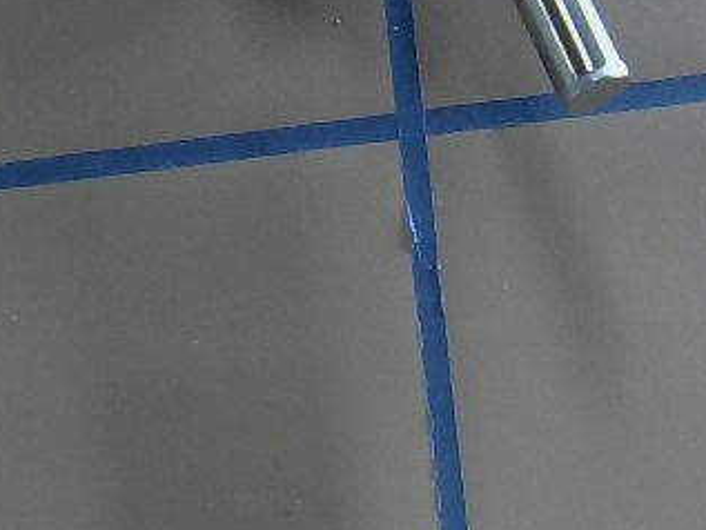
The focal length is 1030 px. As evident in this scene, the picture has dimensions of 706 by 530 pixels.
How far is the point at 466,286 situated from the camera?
37.6 cm

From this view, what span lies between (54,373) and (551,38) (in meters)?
0.231

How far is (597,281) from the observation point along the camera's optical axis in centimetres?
36.9

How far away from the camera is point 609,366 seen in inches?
14.46

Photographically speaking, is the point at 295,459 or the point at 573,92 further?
the point at 295,459

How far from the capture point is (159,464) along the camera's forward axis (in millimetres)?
388

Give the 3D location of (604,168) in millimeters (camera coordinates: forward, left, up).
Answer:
(371, -91, 35)

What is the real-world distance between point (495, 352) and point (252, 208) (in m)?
0.105

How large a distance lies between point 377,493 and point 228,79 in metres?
0.164

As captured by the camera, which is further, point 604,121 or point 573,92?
point 604,121

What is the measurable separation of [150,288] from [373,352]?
0.087m

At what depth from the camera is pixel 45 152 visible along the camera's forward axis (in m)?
0.400

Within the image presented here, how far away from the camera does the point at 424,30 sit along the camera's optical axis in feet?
1.256

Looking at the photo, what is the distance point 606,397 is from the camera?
36.7 centimetres

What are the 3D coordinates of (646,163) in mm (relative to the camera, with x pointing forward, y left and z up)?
(369, -106, 37)

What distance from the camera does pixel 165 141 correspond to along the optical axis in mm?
393

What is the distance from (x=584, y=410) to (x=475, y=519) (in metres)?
0.057

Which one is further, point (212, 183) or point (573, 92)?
point (212, 183)

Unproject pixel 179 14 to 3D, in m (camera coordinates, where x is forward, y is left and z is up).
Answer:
(0.395, 0.064, 0.093)

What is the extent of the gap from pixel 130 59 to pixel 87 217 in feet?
0.201

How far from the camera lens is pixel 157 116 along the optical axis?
394mm
